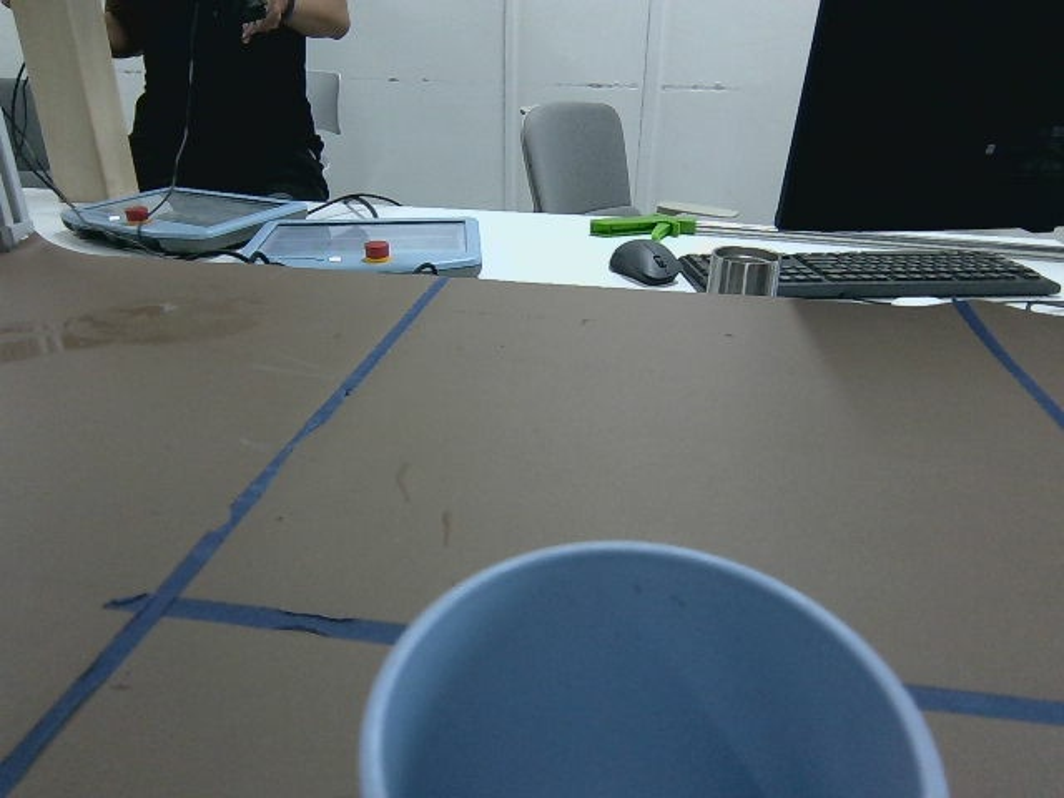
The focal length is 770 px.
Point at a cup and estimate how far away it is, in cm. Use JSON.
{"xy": [619, 669], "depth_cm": 15.3}
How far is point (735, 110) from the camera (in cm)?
234.2
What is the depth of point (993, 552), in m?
0.316
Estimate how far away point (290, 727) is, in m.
0.233
